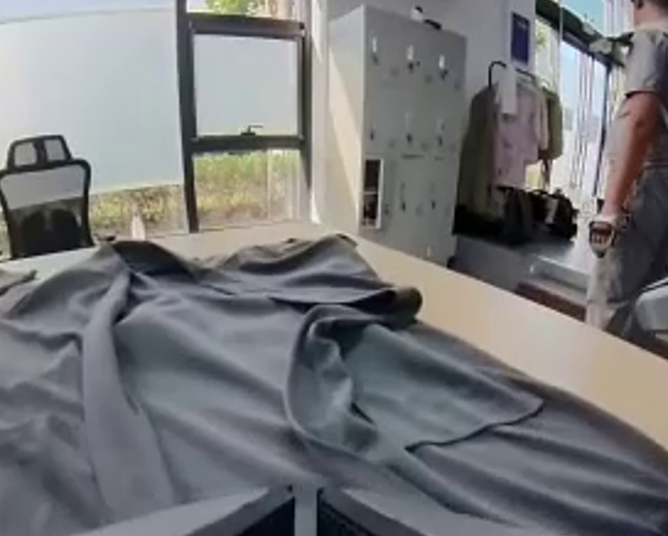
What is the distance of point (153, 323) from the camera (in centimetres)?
37.2

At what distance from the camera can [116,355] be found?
0.324 m

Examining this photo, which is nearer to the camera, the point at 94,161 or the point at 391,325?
the point at 391,325

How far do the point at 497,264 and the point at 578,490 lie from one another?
2.975 meters

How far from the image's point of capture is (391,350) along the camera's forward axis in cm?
34.9

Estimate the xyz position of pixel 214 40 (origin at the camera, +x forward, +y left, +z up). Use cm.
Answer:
(232.8, 79.1, 160.6)

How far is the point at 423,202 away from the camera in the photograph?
8.502 feet

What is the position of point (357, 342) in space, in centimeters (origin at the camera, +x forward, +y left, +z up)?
(36.3, -2.4, -7.4)

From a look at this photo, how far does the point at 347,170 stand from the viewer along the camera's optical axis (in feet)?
7.909

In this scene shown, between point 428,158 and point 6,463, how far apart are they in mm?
2652

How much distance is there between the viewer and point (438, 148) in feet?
8.349

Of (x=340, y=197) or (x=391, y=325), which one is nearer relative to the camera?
(x=391, y=325)

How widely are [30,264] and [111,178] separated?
187.0 cm

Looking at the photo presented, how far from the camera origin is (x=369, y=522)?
0.078m

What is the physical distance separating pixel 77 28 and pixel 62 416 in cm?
275.3

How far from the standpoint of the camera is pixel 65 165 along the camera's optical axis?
165.5cm

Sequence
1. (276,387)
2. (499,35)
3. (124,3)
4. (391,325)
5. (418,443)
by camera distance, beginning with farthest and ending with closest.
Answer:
(499,35) → (124,3) → (391,325) → (276,387) → (418,443)

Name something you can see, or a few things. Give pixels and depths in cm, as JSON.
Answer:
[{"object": "robe", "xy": [178, 377], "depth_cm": 30.2}]
